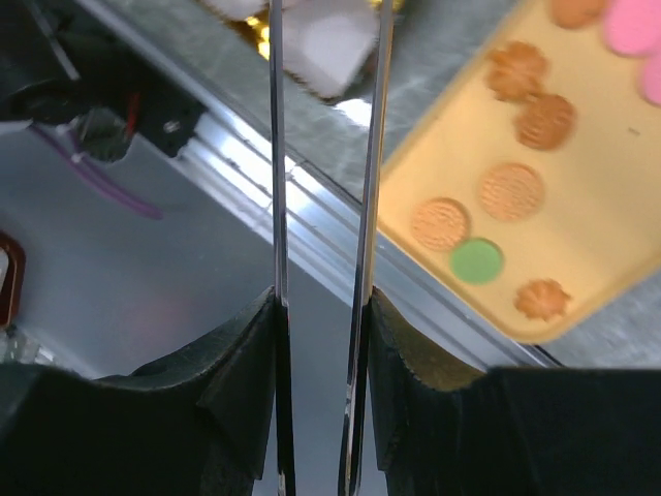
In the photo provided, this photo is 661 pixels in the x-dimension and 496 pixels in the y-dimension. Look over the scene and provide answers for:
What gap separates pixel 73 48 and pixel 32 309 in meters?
0.430

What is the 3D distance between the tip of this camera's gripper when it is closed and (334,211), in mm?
253

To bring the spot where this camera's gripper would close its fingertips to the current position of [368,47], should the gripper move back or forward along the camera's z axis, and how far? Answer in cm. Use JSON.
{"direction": "forward", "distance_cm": 17.2}

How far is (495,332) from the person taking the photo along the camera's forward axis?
1.314 ft

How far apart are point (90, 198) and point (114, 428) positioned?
508 mm

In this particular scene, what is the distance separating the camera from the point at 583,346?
381 mm

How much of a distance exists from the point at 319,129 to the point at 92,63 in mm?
201

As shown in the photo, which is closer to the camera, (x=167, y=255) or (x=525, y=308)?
(x=525, y=308)

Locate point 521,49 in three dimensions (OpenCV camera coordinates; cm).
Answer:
(13.5, -14.5, 29.7)

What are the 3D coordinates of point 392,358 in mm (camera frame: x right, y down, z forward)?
(11, 23, 83)

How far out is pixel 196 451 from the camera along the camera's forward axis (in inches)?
2.48

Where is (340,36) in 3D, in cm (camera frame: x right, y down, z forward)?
(0.2, -16.8, 32.5)

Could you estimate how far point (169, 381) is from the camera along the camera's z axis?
0.210 feet

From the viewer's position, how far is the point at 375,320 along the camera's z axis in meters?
0.110

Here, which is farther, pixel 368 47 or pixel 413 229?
pixel 413 229

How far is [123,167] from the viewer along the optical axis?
443 millimetres

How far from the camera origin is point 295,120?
372 mm

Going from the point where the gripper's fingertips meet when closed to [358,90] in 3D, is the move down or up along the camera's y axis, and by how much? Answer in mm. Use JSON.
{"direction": "up", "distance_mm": 151}

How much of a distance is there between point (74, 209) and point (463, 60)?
0.460 meters

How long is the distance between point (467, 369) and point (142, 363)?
0.590 meters

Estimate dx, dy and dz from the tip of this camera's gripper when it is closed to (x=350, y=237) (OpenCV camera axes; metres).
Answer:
(0.017, -0.027, 0.254)

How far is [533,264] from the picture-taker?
360 millimetres

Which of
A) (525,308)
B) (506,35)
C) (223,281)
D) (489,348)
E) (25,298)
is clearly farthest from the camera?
(25,298)

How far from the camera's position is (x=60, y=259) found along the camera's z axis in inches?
20.80

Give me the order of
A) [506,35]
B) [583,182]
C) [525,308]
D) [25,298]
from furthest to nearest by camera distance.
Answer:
[25,298] > [525,308] > [583,182] > [506,35]

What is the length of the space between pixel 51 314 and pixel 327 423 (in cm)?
42.7
